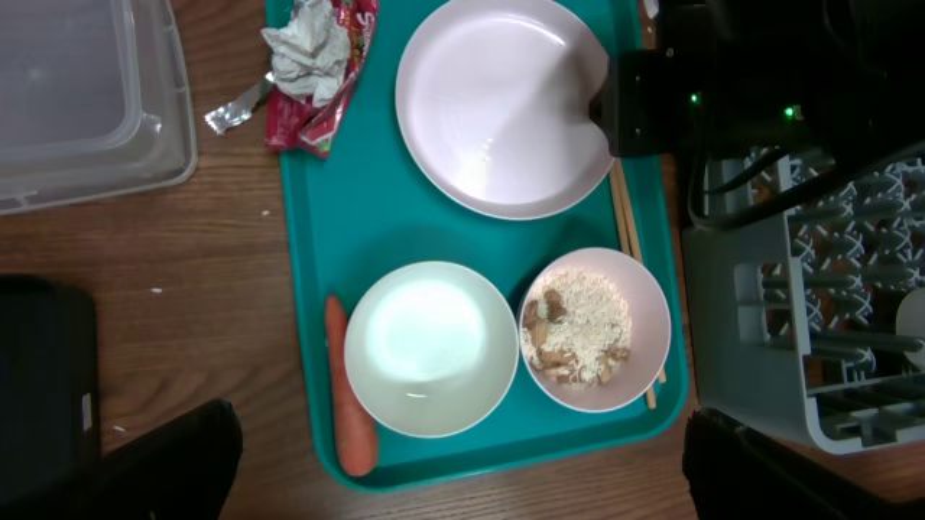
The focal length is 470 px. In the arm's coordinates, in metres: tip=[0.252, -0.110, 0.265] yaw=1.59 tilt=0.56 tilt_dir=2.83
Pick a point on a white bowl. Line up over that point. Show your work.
White bowl: pixel (431, 347)
Spot straight below the gripper: (392, 332)
Gap right in the picture ≈ 0.031 m
Gap up in the picture ≈ -0.012 m
Picture right, in the arm's axes = (cos(yaw), sin(yaw)) = (cos(1.59), sin(1.59)) = (-0.019, 1.000)
Picture up, in the arm's axes = (-sin(yaw), cos(yaw)) = (-1.000, -0.019)
Move = gap right × picture right + gap up × picture up = 0.031 × (-0.019, 1.000) + (-0.012) × (-1.000, -0.019) = (0.011, 0.031) m
New position = tip + move = (0.252, -0.110) + (0.011, 0.031) = (0.263, -0.079) m
Length of the move = √(0.011² + 0.031²) = 0.033 m
Lined up to begin with (within 0.02 m)? 0.033 ≥ 0.02, so no
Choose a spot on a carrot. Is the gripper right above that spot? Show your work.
Carrot: pixel (354, 426)
Spot straight below the gripper: (392, 332)
Gap right in the picture ≈ -0.025 m
Gap up in the picture ≈ -0.065 m
Picture right, in the arm's axes = (cos(yaw), sin(yaw)) = (cos(1.59), sin(1.59)) = (-0.019, 1.000)
Picture up, in the arm's axes = (-sin(yaw), cos(yaw)) = (-1.000, -0.019)
Move = gap right × picture right + gap up × picture up = -0.025 × (-0.019, 1.000) + (-0.065) × (-1.000, -0.019) = (0.065, -0.024) m
New position = tip + move = (0.252, -0.110) + (0.065, -0.024) = (0.317, -0.134) m
Length of the move = √(0.065² + (-0.024)²) = 0.069 m
Lined up (within 0.02 m)? 0.069 ≥ 0.02, so no
